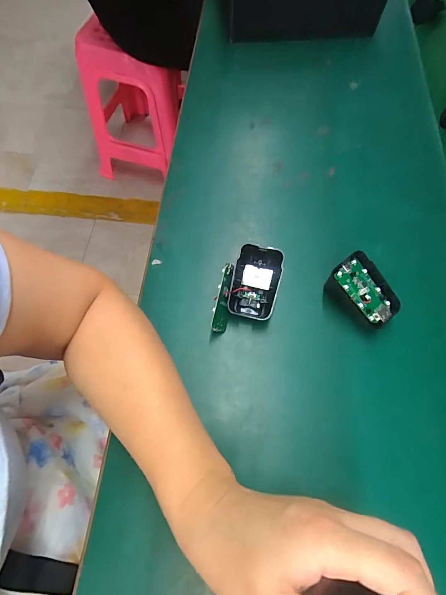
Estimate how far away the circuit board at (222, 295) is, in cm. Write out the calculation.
Opposite edges: (228, 263), (218, 334)
Real span ≈ 6.6 cm
Apparent span = √((228 − 218)² + (334 − 263)²) = 72 px
Focal length ≈ 330 px
Distance = focal length × real span / apparent span = 330 × 6.6 / 72 = 30.2 cm
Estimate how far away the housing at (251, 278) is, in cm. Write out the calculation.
Opposite edges: (267, 247), (250, 319)
Real span ≈ 7.1 cm
Apparent span = √((267 − 250)² + (319 − 247)²) = 74 px
Distance = focal length × real span / apparent span = 330 × 7.1 / 74 = 31.7 cm
